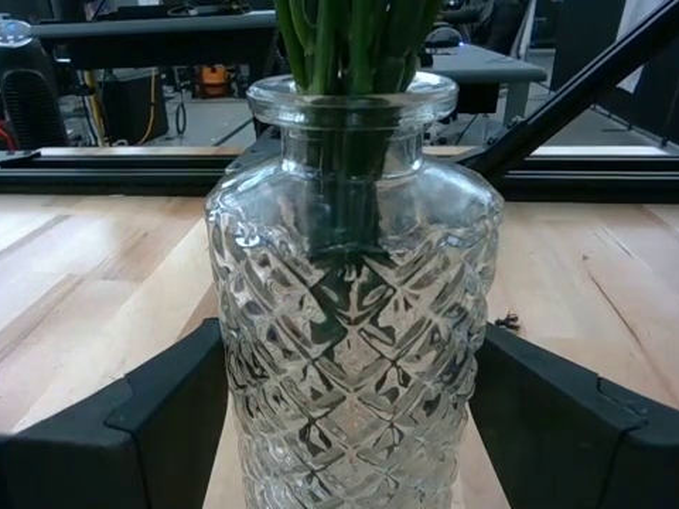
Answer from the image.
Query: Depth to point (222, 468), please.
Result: approx. 6.4 in
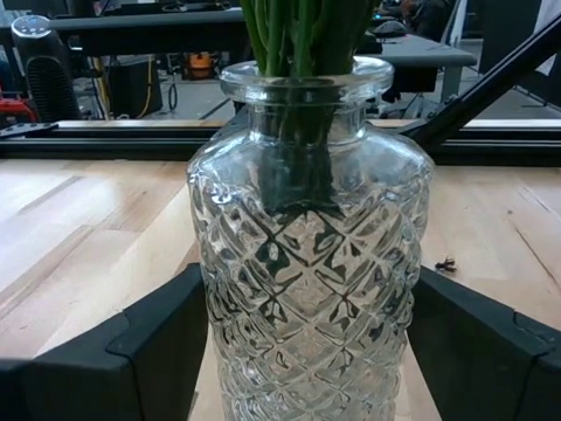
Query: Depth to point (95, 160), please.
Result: approx. 17.1 in
